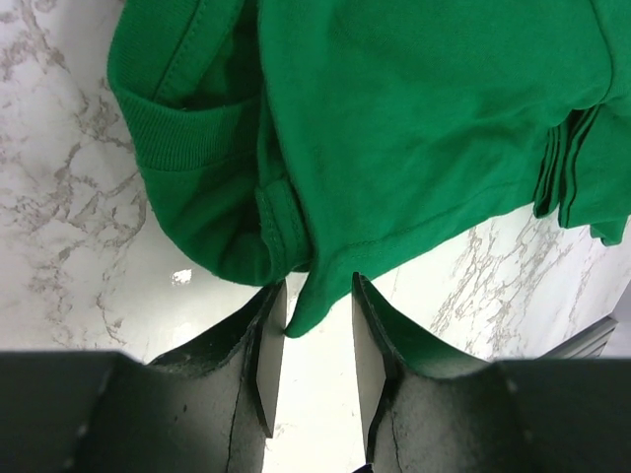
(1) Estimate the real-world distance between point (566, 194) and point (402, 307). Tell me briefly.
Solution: Close to 5.0 inches.
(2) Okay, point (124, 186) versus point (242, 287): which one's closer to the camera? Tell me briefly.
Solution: Point (124, 186) is nearer.
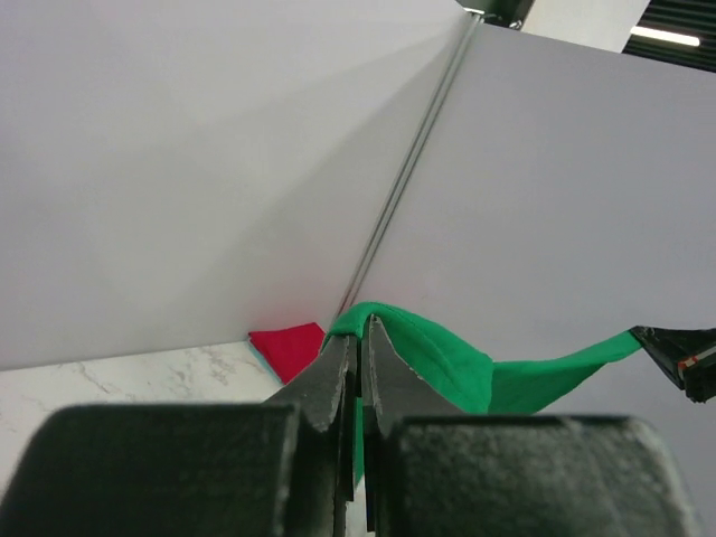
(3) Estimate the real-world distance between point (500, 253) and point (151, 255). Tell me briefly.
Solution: Close to 29.1 inches.
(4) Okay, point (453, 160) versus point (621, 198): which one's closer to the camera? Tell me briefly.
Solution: Point (621, 198) is nearer.
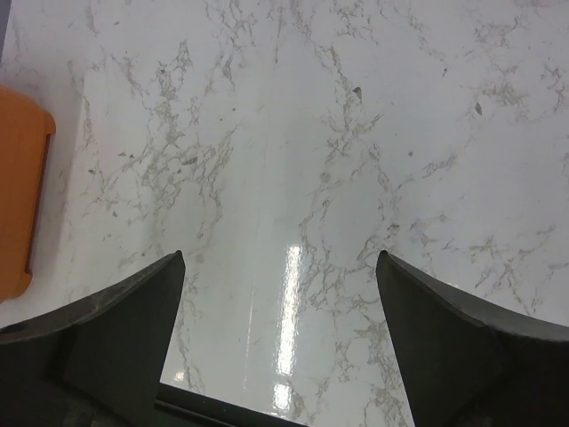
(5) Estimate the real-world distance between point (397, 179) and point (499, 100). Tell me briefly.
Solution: Close to 5.0 inches.
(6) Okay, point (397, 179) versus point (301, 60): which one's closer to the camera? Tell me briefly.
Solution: Point (397, 179) is nearer.
